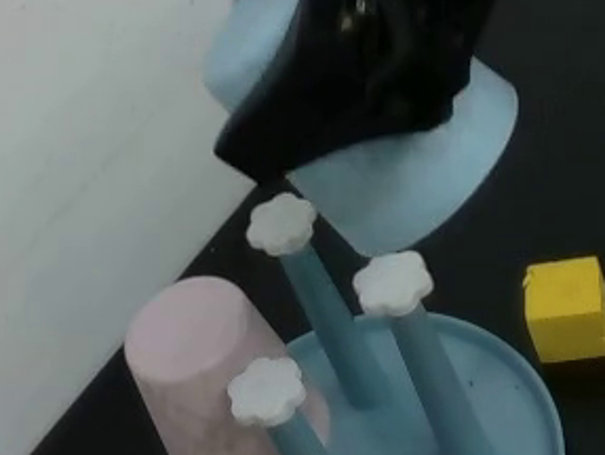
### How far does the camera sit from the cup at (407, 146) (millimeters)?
378 mm

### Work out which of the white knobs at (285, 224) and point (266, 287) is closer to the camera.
the white knobs at (285, 224)

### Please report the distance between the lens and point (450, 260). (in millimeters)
744 mm

